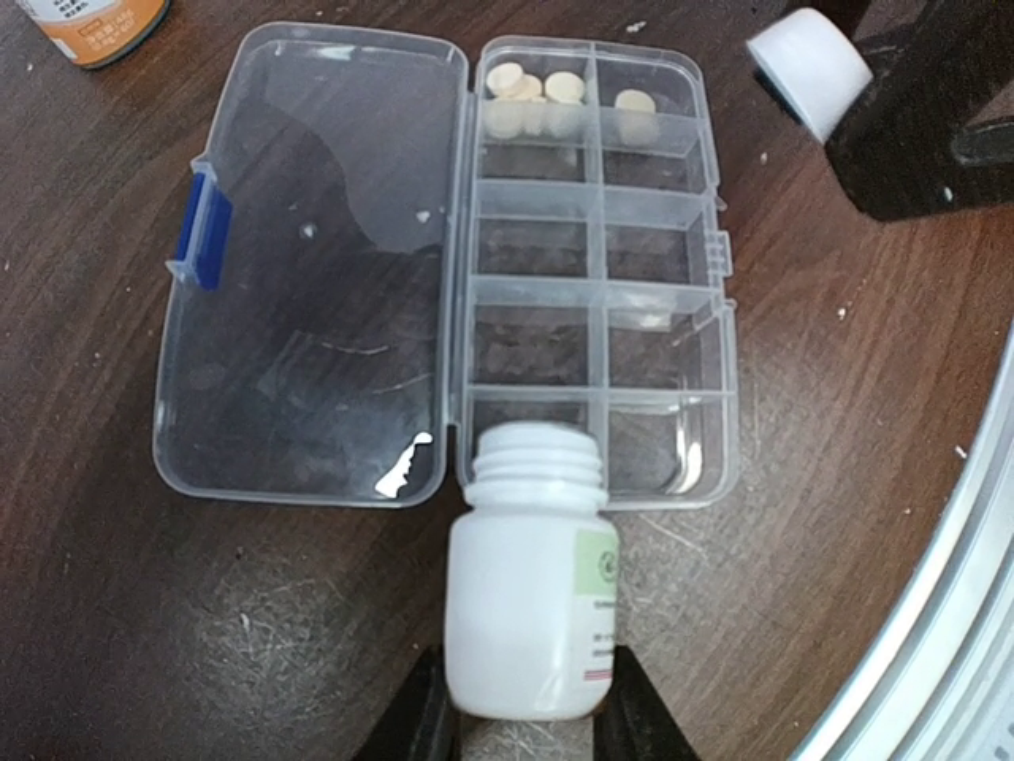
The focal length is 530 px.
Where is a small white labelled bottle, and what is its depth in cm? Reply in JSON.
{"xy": [529, 625], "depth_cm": 7.3}
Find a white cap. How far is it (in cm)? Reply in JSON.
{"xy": [804, 54], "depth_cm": 5.3}
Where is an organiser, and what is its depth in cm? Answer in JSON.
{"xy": [417, 260], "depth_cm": 13.8}
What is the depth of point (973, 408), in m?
0.141
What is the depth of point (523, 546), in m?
0.078
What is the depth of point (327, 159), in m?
0.141
